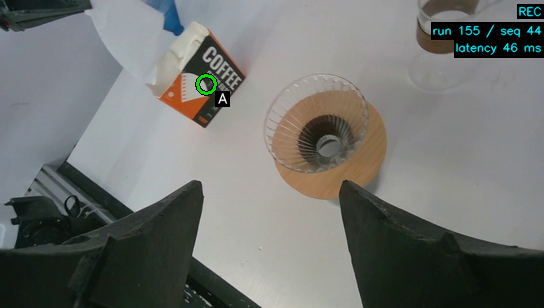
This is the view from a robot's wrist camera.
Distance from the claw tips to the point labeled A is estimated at 15.3 inches.
